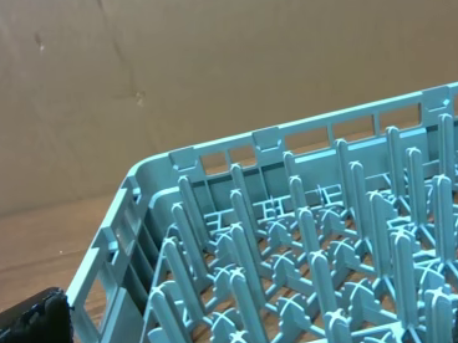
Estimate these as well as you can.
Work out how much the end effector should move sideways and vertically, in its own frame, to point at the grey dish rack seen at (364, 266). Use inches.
Right 3.4 in and down 5.9 in.
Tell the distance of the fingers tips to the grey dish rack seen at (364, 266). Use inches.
Approximately 10.6 in.
